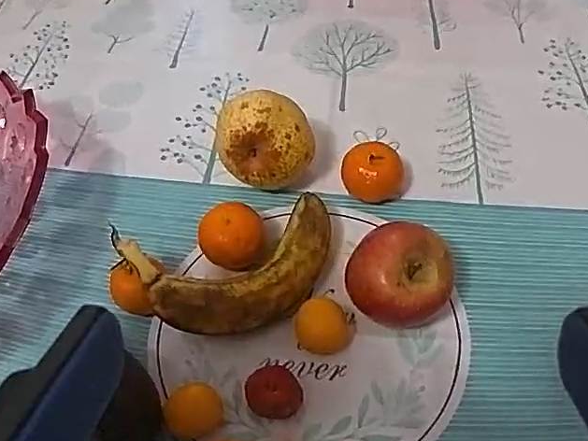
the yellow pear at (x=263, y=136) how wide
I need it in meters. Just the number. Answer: 0.068
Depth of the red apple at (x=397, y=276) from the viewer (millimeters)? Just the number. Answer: 319
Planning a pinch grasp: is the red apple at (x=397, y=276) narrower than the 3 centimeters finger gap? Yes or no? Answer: No.
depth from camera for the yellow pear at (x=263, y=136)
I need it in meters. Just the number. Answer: 0.383
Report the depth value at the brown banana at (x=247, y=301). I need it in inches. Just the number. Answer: 13.0
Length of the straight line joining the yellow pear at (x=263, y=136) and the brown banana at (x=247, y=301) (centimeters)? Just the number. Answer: 11.2
